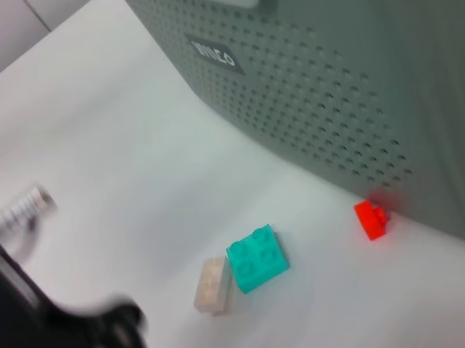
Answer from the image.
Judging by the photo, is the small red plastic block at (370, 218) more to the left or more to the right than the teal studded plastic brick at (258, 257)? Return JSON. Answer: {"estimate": "right"}
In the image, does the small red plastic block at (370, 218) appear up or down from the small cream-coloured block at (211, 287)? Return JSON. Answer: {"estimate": "up"}
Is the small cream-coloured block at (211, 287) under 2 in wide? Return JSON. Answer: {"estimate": true}
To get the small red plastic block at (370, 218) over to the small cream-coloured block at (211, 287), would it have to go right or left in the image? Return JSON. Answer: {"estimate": "left"}
